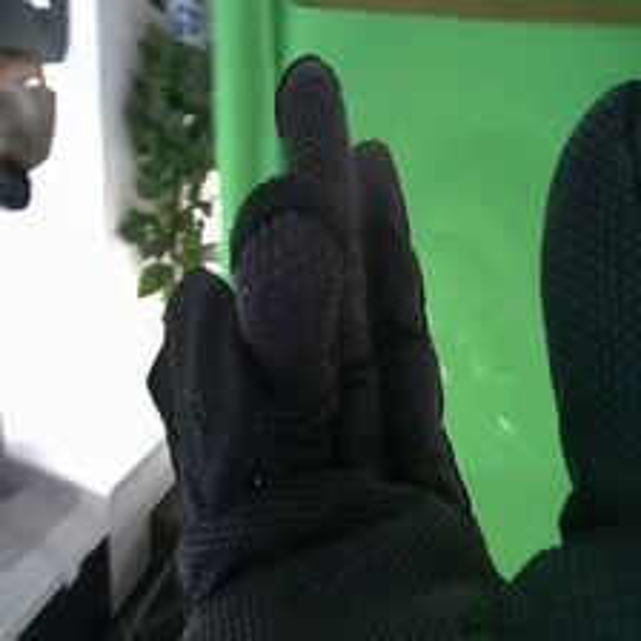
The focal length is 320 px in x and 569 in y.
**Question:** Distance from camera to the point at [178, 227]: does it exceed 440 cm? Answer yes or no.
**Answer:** No

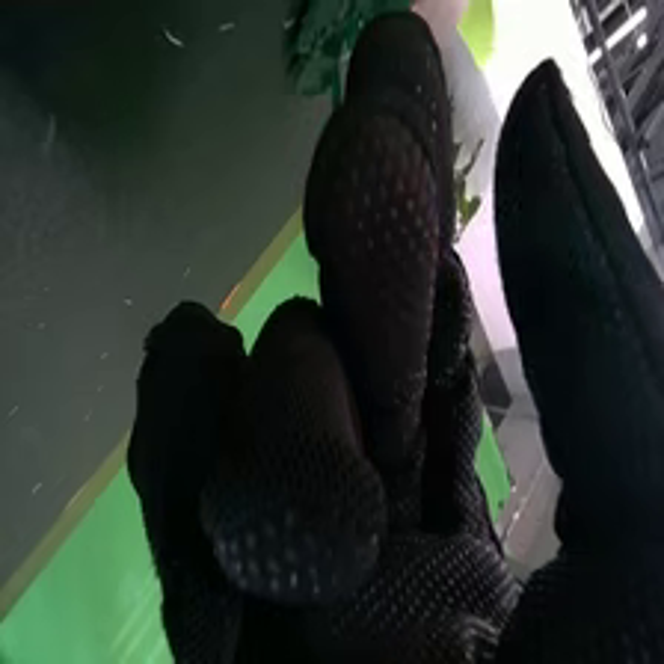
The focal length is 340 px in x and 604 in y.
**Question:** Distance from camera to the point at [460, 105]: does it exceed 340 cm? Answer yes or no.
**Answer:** No

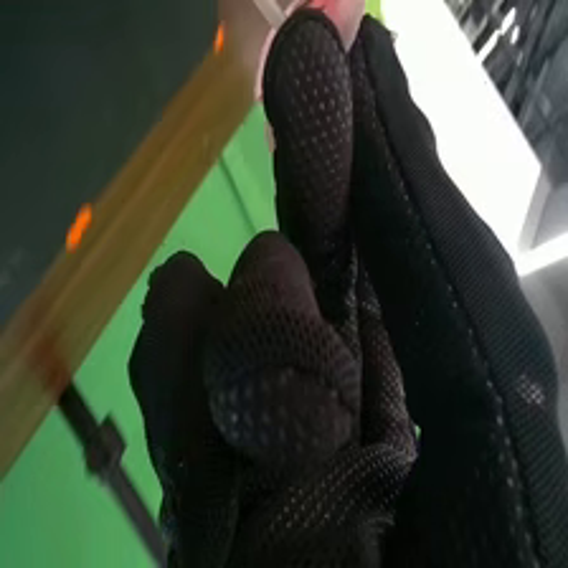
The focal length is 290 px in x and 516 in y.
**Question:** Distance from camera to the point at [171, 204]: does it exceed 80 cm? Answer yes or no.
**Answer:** No

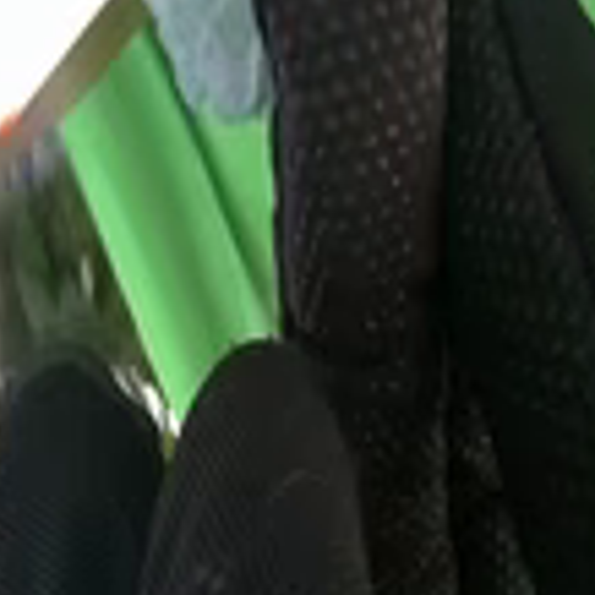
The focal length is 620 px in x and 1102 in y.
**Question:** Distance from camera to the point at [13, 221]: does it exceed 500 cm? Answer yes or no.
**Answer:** No

